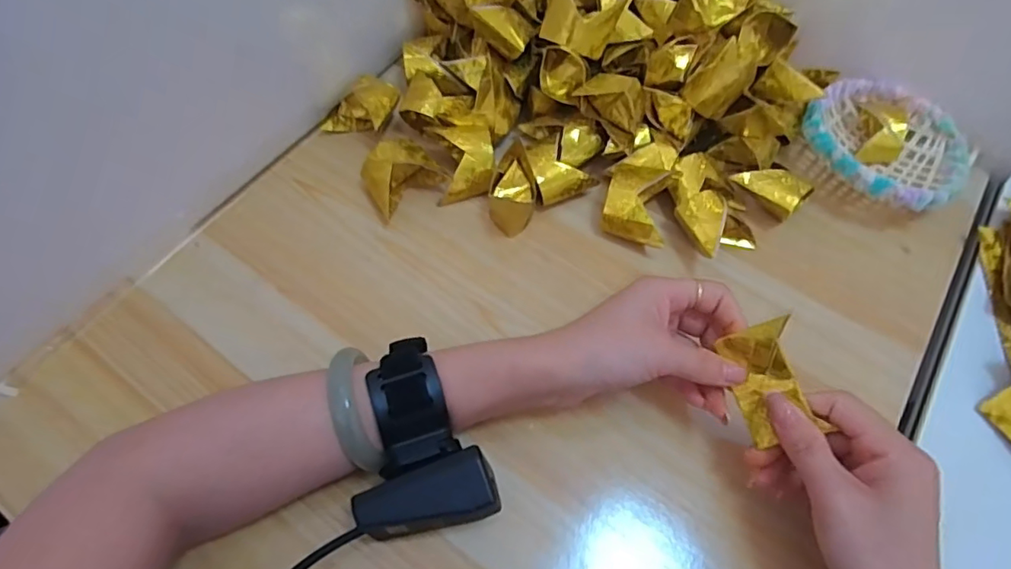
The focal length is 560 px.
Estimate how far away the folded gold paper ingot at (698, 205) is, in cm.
40.2
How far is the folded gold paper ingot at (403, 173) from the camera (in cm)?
40.4
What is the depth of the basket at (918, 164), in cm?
43.1
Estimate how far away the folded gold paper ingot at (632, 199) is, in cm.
40.4
